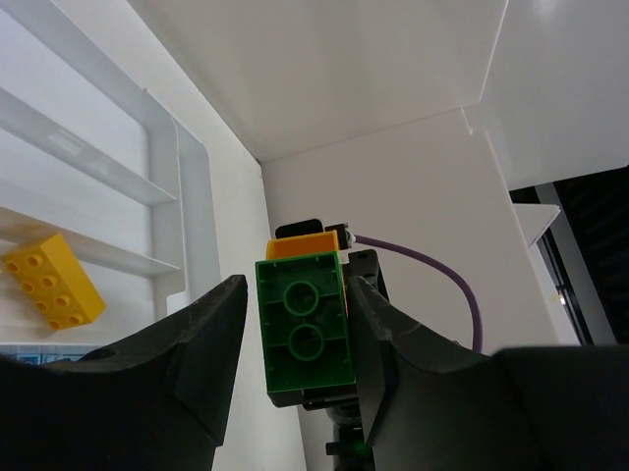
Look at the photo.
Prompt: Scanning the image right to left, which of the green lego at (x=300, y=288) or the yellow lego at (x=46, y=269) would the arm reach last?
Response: The yellow lego

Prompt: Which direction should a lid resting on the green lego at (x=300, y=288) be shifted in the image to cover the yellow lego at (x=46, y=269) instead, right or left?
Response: Left

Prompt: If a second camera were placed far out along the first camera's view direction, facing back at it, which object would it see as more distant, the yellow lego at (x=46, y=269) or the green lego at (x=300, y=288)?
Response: The green lego

